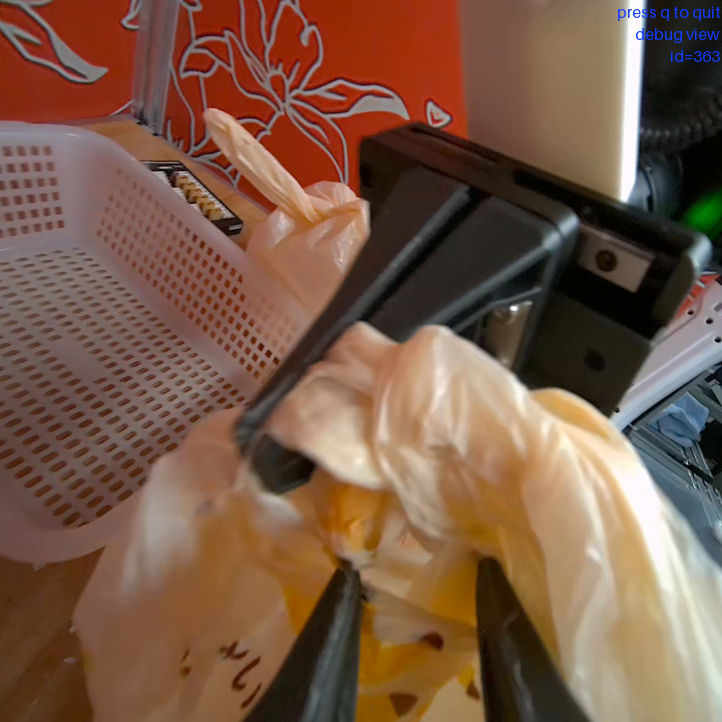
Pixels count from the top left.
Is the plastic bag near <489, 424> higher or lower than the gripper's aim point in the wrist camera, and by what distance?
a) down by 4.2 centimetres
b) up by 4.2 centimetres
b) up by 4.2 centimetres
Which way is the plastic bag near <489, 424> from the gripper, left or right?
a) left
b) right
b) right
